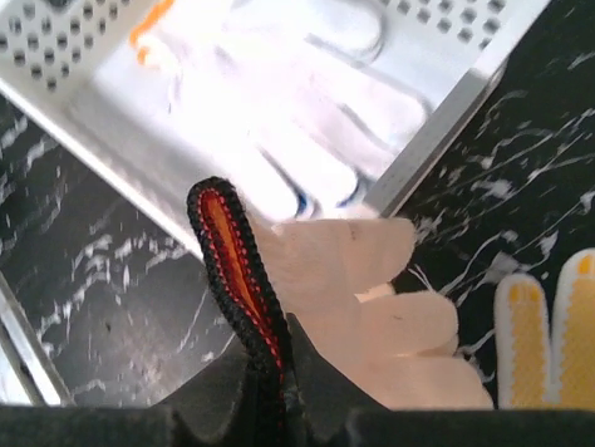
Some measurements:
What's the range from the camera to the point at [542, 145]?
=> 29.7 centimeters.
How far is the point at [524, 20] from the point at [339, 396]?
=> 21.6 centimeters.
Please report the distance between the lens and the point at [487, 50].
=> 23.3 centimeters.
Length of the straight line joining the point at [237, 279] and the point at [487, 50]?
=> 18.4 centimeters.
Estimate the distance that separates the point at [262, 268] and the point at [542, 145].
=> 24.6 centimeters.
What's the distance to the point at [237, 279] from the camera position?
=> 10.9 centimeters.
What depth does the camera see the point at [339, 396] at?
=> 8.2 centimeters.
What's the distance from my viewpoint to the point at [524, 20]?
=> 23.3 centimeters.
